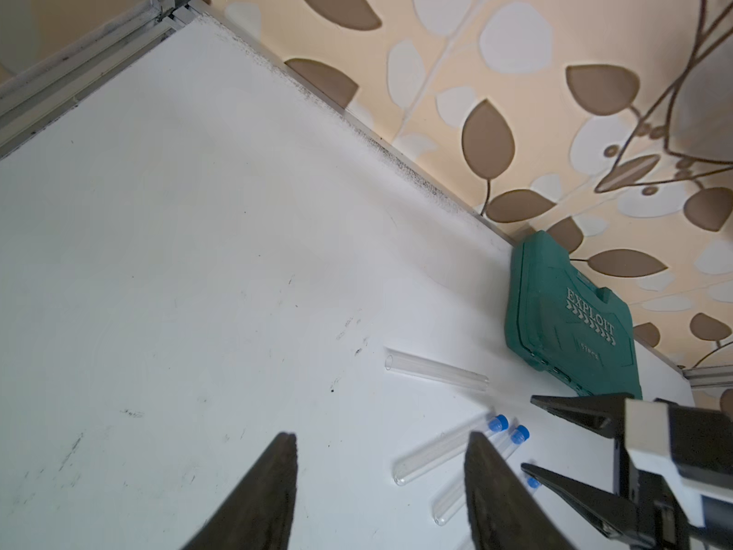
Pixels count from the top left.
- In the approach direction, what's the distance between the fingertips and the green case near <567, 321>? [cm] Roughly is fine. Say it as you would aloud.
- Twenty-nine centimetres
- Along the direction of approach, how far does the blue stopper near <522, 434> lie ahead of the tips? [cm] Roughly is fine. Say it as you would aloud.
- Nineteen centimetres
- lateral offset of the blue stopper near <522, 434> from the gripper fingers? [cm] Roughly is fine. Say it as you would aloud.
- Right seventeen centimetres
